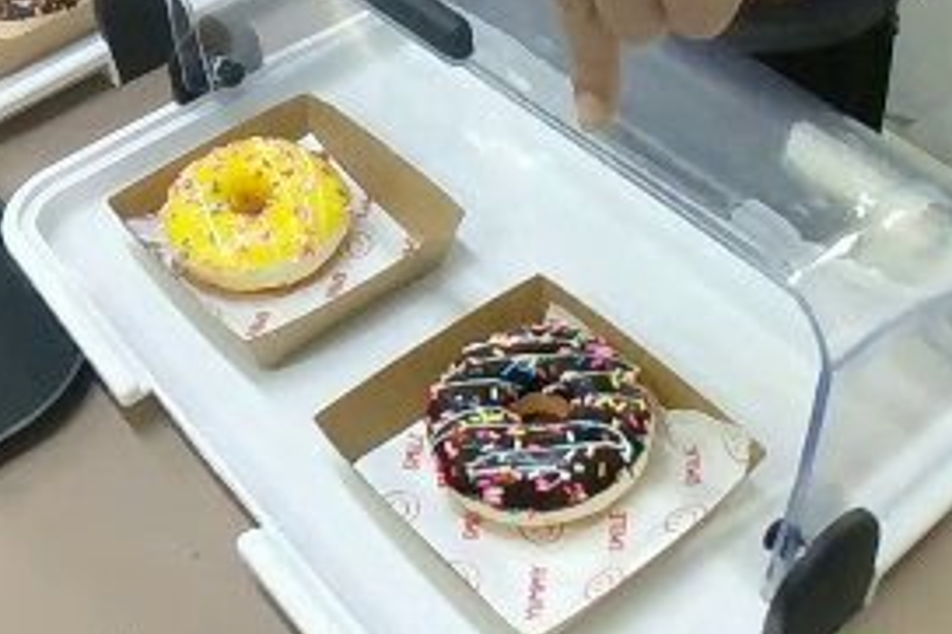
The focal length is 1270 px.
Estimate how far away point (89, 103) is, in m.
0.760
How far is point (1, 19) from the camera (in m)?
0.799
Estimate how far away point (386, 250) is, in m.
0.634
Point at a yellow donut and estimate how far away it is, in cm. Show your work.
Pixel: (257, 215)
Edge pixels: (177, 255), (337, 175)
Size in pixels = sqrt((337 - 177)^2 + (255 - 175)^2) = 179 px
Real size: about 8.9 cm
Distance from the camera = focal length * real size / size in pixels = 1270 * 8.9 / 179 = 63.1 cm
